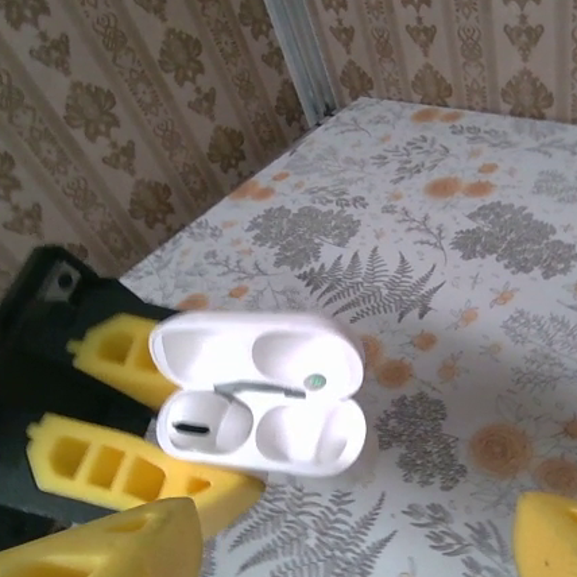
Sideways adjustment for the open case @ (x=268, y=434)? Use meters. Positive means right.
-0.02
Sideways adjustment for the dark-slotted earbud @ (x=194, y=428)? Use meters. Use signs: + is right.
-0.04
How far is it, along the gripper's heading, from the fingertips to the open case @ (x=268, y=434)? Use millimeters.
42
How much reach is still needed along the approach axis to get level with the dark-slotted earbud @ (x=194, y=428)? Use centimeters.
4
